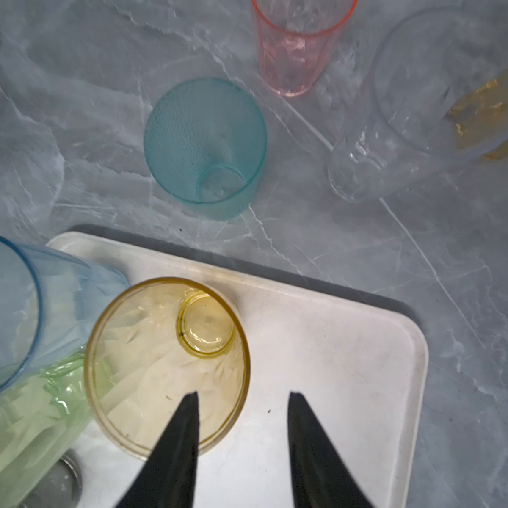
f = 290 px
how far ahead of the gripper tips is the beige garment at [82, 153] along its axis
The camera can't see the beige garment from here.

